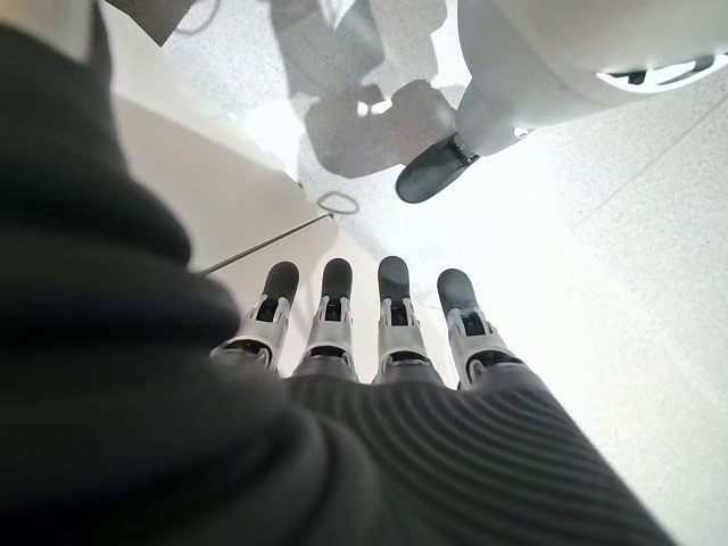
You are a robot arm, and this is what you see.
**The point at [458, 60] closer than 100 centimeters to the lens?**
Yes

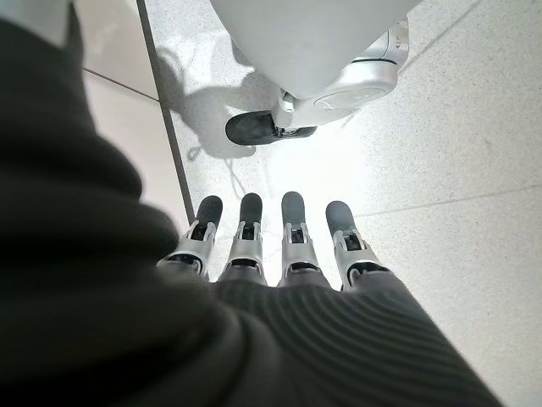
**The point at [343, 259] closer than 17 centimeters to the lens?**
Yes

